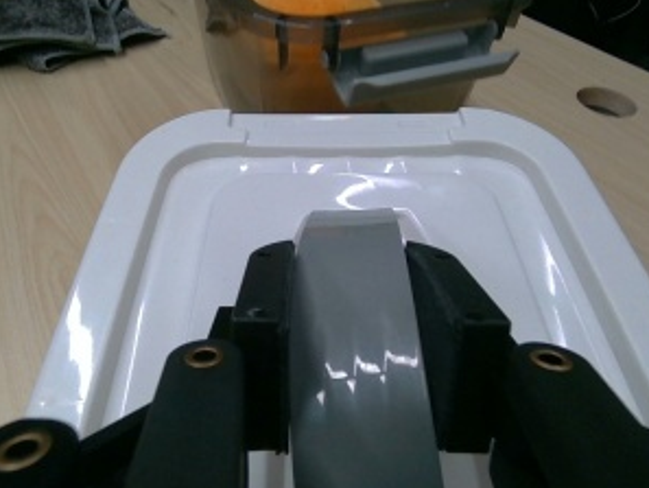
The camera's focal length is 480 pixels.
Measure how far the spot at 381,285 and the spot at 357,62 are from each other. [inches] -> 6.5
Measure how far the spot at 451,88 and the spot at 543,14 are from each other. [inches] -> 64.2
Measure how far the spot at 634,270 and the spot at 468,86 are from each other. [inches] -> 6.8
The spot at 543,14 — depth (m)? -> 1.601
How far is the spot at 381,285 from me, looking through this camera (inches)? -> 3.5
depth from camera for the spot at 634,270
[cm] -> 13.9
